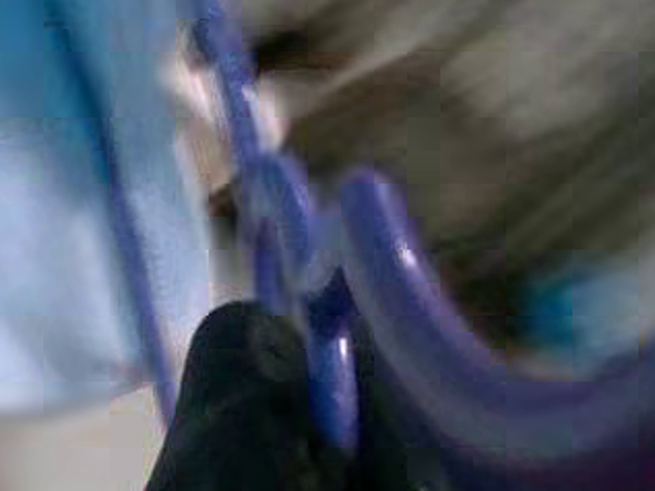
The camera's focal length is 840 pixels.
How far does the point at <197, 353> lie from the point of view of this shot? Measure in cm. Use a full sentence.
In this image, the depth of the point at <197, 353> is roughly 8.3 centimetres.
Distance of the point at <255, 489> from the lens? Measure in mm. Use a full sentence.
The point at <255, 489> lies at roughly 64 millimetres from the camera.
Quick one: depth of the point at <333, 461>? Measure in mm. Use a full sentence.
Measured from the camera, the point at <333, 461> is 71 millimetres away.
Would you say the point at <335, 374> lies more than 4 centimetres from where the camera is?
yes
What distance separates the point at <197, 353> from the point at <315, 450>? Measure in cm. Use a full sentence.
The distance from the point at <197, 353> to the point at <315, 450> is 1.9 centimetres.
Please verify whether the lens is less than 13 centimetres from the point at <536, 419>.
yes
